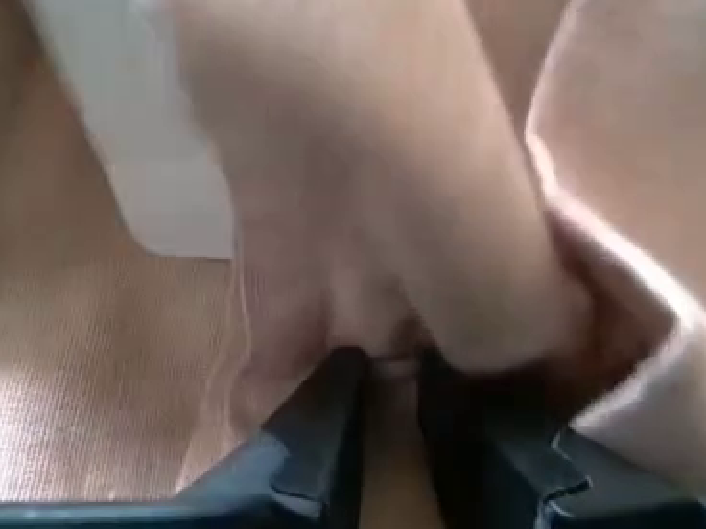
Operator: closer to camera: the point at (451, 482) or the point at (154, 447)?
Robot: The point at (451, 482).
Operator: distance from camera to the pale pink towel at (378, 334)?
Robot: Around 0.101 m.
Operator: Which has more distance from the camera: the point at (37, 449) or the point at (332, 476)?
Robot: The point at (37, 449).
